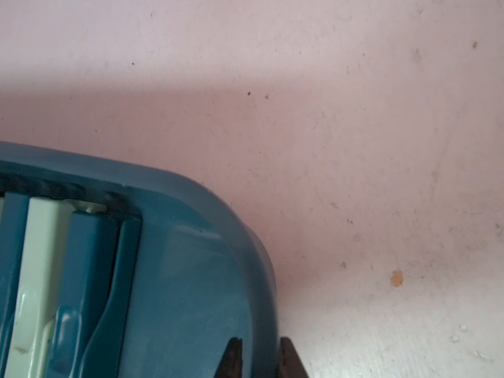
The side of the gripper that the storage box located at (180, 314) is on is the left.
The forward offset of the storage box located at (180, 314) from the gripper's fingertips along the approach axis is 5.3cm.
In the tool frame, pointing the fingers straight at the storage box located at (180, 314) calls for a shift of 5.0cm to the left and 4.1cm down.
